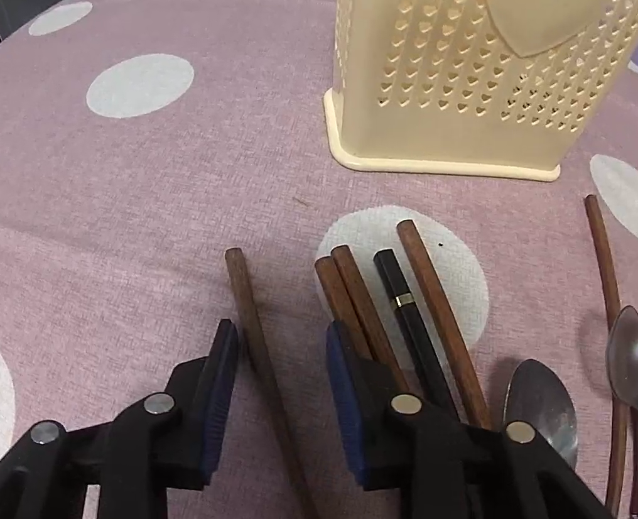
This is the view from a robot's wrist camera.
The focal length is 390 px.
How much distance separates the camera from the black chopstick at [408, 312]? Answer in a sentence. In camera coordinates, the black chopstick at [408, 312] has a depth of 0.133m.
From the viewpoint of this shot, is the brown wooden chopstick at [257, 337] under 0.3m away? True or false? True
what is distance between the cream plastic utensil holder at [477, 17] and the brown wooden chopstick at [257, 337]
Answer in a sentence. As the crow flies, the cream plastic utensil holder at [477, 17] to the brown wooden chopstick at [257, 337] is 0.135m.
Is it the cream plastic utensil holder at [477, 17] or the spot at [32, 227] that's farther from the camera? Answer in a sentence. Out of the cream plastic utensil holder at [477, 17] and the spot at [32, 227], the one further from the camera is the spot at [32, 227].
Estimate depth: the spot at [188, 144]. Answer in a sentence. From where the picture was taken, the spot at [188, 144] is about 0.173m away.
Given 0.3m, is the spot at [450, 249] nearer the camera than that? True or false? True
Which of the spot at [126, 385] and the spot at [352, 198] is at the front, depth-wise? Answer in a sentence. Between the spot at [126, 385] and the spot at [352, 198], the lens is nearest to the spot at [126, 385].
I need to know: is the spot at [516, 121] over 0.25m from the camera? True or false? False
